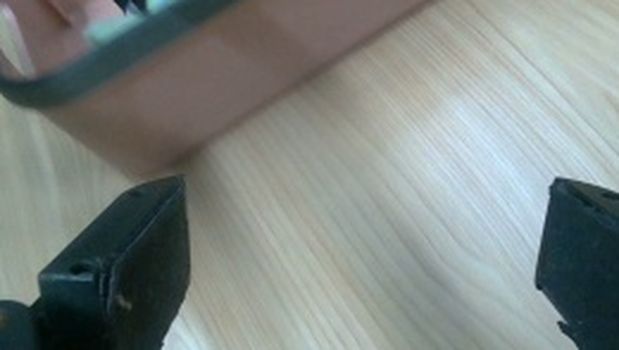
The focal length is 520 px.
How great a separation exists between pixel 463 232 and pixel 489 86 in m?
0.080

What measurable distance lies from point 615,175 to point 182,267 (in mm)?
198

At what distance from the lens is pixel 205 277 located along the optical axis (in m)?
0.243

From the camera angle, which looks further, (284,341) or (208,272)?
(208,272)

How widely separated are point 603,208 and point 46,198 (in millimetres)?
289

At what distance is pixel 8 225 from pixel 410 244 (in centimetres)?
22.4

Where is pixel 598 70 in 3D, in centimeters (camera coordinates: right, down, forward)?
(13.8, -5.0, 24.6)

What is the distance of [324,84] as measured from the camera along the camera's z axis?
28.4 cm

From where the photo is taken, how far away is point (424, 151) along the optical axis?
0.247 m

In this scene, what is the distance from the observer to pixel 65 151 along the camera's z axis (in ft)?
1.017

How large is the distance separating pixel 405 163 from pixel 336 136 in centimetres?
3.9

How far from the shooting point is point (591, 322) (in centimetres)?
8.3

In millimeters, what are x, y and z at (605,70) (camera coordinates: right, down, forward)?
(141, -50, 245)

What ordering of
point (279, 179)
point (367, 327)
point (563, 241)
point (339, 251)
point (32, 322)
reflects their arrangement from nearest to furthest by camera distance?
point (32, 322) < point (563, 241) < point (367, 327) < point (339, 251) < point (279, 179)

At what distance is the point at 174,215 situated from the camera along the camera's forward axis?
0.089 meters

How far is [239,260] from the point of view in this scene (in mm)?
243

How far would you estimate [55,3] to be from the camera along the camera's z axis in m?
0.356

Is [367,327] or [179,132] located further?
[179,132]

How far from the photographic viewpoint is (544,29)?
0.266 metres

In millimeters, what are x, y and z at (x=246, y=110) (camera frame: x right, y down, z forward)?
(-34, -34, 279)

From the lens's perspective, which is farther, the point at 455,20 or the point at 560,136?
the point at 455,20

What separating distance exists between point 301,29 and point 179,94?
6.7 centimetres

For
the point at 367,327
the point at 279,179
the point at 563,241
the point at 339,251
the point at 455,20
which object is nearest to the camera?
the point at 563,241
